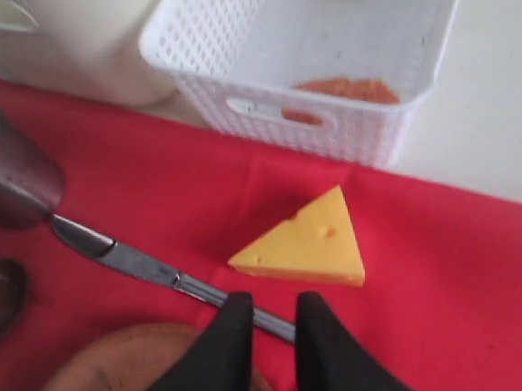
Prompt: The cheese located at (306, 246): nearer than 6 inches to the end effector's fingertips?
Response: yes

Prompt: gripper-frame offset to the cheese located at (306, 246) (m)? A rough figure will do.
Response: right by 0.02 metres / down by 0.03 metres / forward by 0.10 metres

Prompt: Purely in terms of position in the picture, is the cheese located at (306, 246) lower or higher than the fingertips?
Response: higher

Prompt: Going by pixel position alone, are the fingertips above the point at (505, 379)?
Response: yes

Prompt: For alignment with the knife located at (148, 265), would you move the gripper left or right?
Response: left

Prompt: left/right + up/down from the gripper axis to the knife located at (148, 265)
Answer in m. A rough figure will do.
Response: left by 0.07 metres / down by 0.06 metres

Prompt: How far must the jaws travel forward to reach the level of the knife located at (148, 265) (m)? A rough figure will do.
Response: 0.14 metres

